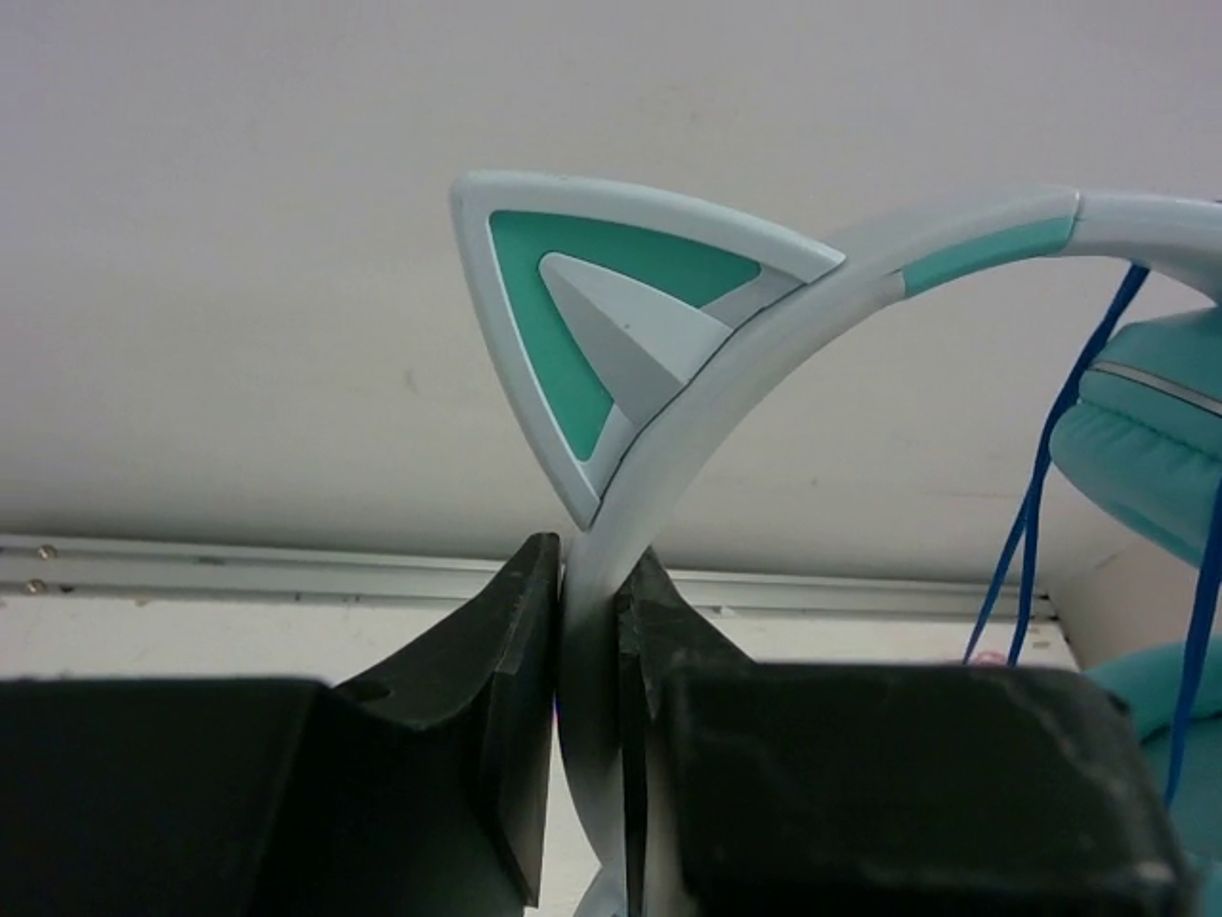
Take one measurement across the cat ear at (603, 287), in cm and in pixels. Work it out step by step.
Physical span: about 4.0 cm
Edge pixels: (483, 173), (694, 375)
Span in the image = sqrt((694 - 483)^2 + (375 - 173)^2) = 292 px
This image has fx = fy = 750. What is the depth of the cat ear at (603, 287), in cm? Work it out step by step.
Distance = focal length * physical span / span in the image = 750 * 4.0 / 292 = 10.3 cm
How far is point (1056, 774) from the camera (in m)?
0.03
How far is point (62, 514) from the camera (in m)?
0.60
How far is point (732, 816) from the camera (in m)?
0.03
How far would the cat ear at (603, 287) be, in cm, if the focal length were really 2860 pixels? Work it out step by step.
Distance = focal length * physical span / span in the image = 2860 * 4.0 / 292 = 39.2 cm
